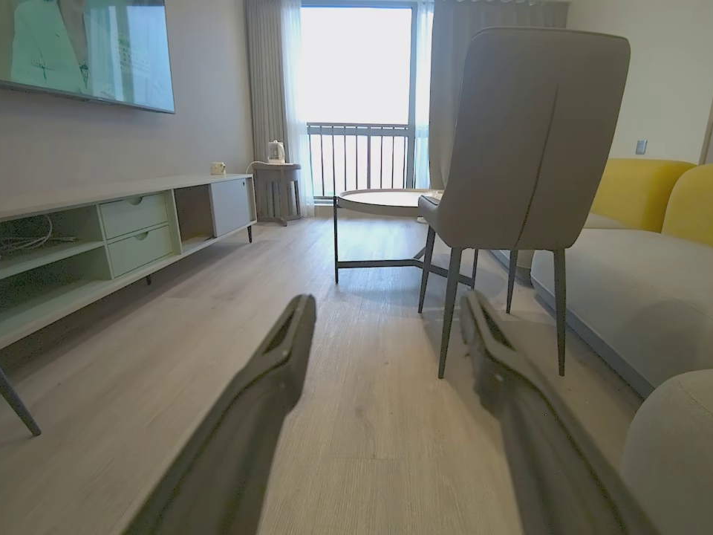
Relative to the camera, pixel (557, 204) sits at a depth of 90.6 centimeters.
In the real scene, pixel (237, 235) and pixel (173, 415) are separated by 220.3 centimeters, point to point.
The distance from the camera to pixel (518, 239) is 96.6 centimeters.
Comparing pixel (651, 53) with pixel (377, 456), the object at greater depth is pixel (651, 53).
